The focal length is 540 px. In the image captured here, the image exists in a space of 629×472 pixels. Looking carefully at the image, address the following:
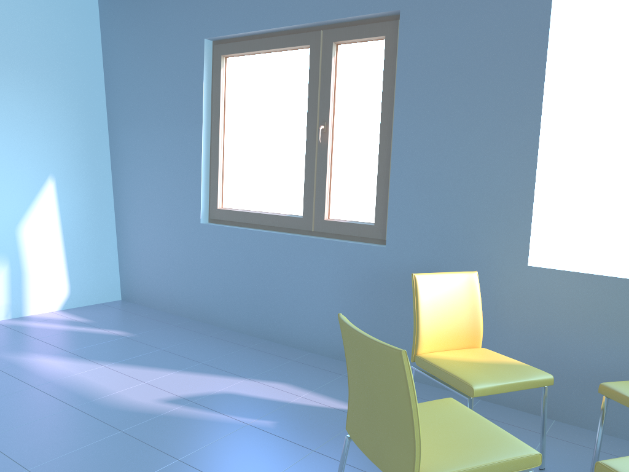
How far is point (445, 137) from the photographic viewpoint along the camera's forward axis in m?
2.77

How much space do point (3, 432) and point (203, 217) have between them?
197cm

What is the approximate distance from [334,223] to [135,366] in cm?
139

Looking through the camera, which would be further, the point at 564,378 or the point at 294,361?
the point at 294,361

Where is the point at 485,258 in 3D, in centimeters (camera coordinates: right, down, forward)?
(85, 11, 270)

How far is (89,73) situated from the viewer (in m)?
4.29

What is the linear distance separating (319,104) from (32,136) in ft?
7.06

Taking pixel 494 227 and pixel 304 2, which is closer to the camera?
pixel 494 227

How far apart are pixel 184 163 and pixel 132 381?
5.54 ft

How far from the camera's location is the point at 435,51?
9.11 ft

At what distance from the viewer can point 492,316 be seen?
2.70m

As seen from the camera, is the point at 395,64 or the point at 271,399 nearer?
the point at 271,399

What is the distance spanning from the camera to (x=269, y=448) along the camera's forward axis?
2185mm

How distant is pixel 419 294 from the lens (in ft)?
7.49

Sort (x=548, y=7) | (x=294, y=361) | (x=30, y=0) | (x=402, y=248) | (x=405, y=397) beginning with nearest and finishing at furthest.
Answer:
(x=405, y=397), (x=548, y=7), (x=402, y=248), (x=294, y=361), (x=30, y=0)

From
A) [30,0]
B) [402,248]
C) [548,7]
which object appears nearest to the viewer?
[548,7]

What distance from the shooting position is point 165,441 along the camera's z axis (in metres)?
2.20

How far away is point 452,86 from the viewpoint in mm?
2737

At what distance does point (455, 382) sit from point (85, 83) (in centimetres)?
366

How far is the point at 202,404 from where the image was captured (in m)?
2.56

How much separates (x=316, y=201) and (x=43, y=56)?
2.37 metres

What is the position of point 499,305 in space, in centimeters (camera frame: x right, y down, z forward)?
(91, 34, 268)

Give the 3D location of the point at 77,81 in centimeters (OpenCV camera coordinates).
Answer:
(-183, -119, 420)
